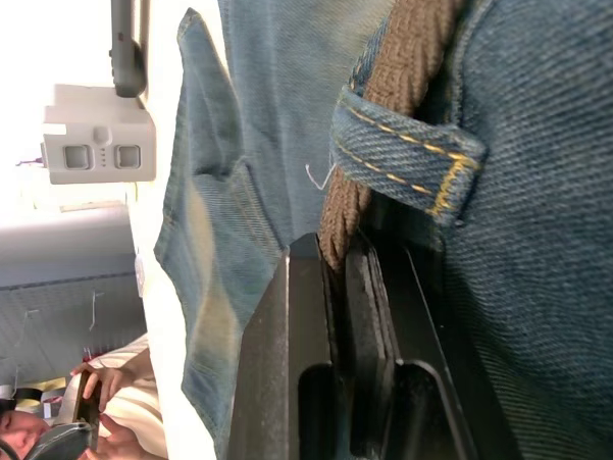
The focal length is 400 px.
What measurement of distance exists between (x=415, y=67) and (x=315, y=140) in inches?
1.88

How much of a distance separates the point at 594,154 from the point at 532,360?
35 millimetres

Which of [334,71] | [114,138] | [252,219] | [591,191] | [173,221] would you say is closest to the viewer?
[591,191]

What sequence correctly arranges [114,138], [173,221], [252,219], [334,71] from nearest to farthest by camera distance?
[334,71]
[252,219]
[173,221]
[114,138]

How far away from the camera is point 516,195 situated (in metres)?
0.06

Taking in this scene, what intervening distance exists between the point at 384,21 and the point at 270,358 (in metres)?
0.06

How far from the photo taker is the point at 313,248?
0.08m

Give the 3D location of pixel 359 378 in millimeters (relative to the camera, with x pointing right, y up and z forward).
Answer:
(8, -23, 61)

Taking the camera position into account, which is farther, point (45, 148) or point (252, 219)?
point (45, 148)

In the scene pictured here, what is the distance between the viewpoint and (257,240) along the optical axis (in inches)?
5.84

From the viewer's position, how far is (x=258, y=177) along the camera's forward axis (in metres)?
0.14

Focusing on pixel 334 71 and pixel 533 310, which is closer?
pixel 533 310

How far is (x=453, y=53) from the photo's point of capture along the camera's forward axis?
6.3 cm

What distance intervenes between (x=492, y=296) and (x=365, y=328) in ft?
0.08

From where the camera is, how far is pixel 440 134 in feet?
0.21

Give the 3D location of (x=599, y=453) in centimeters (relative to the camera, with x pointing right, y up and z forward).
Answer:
(4.7, -3.6, 6.3)

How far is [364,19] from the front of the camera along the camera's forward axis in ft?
0.30

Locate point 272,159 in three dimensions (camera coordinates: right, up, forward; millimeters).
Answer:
(-11, 23, 132)

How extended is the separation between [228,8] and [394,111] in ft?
0.37

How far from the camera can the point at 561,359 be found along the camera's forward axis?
2.45 inches

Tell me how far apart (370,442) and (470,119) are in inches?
2.15

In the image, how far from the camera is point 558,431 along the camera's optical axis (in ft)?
0.22

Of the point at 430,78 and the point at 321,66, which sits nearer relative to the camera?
the point at 430,78
